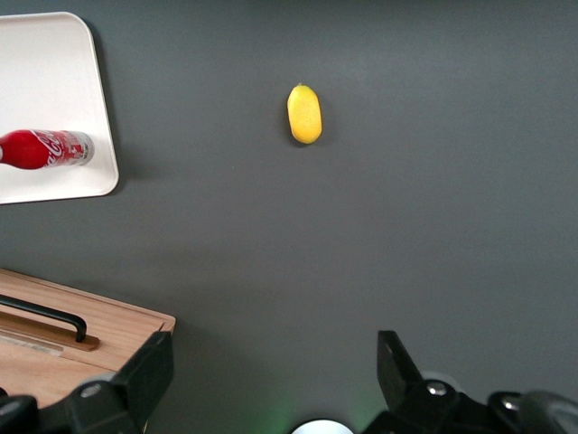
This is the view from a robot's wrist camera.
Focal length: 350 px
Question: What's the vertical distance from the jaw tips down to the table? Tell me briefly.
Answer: The tips are 41.6 cm up.

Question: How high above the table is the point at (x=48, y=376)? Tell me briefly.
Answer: Its height is 20.3 cm.

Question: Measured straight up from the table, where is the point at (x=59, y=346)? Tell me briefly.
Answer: It's 15.2 cm up.

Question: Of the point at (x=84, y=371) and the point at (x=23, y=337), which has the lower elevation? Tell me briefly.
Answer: It's the point at (x=23, y=337).

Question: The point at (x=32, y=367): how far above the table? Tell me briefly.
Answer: Its height is 19.7 cm.

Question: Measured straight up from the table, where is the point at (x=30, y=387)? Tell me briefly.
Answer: It's 22.2 cm up.

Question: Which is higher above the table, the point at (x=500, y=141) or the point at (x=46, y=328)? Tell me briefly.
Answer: The point at (x=46, y=328) is higher.

